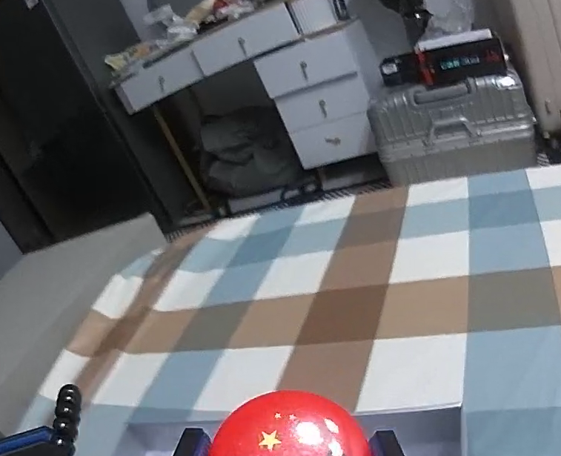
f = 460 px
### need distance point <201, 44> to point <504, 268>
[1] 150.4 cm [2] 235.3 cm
1

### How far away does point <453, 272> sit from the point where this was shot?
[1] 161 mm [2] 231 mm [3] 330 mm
3

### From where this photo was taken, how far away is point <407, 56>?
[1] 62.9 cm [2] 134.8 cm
2

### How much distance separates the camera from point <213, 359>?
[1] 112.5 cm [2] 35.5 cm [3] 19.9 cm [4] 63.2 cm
2

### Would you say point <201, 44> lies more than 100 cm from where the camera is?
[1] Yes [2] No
1

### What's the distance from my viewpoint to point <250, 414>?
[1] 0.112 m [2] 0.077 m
1

